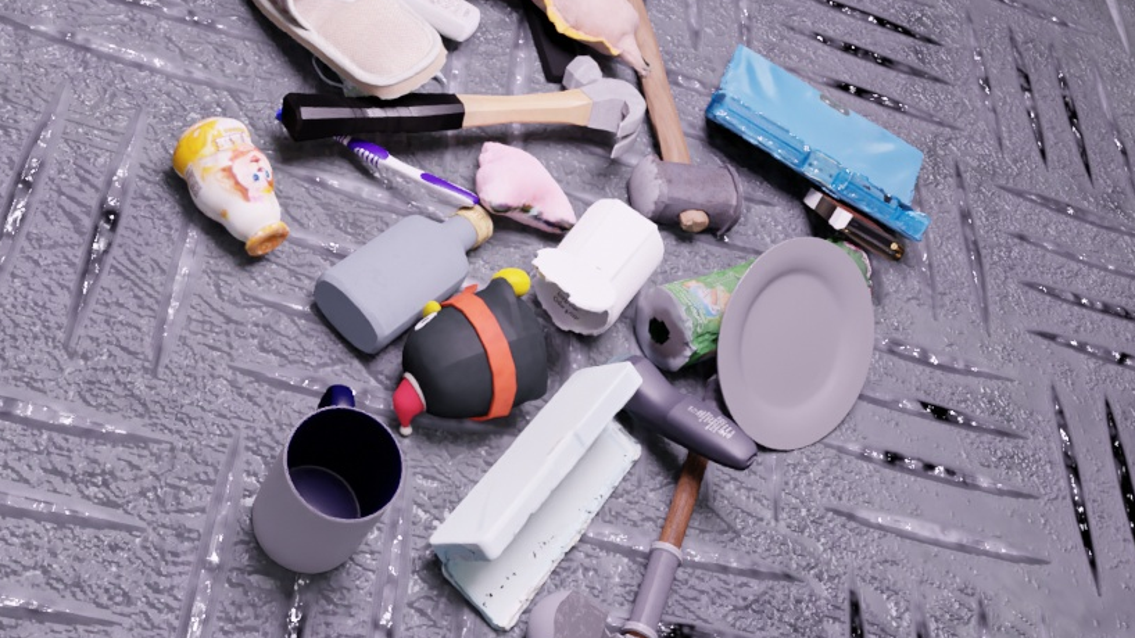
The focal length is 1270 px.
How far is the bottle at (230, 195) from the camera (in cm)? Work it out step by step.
Edges: (192, 125), (275, 248)
True size ≈ 11.4 cm
Size in pixels = √((275 - 192)² + (248 - 125)²) = 148 px
Depth = focal length × true size / size in pixels = 1270 × 11.4 / 148 = 97.8 cm
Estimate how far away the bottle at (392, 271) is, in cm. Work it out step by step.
Edges: (333, 328), (483, 208)
True size ≈ 15.1 cm
Size in pixels = √((483 - 333)² + (328 - 208)²) = 192 px
Depth = focal length × true size / size in pixels = 1270 × 15.1 / 192 = 99.9 cm
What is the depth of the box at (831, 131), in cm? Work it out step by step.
Edges: (713, 92), (929, 222)
True size ≈ 25.0 cm
Size in pixels = √((929 - 713)² + (222 - 92)²) = 252 px
Depth = focal length × true size / size in pixels = 1270 × 25.0 / 252 = 126.0 cm
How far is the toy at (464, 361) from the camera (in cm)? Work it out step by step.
Edges: (503, 268), (503, 418)
True size ≈ 11.1 cm
Size in pixels = 418 - 268 = 150 px
Depth = focal length × true size / size in pixels = 1270 × 11.1 / 150 = 94.0 cm
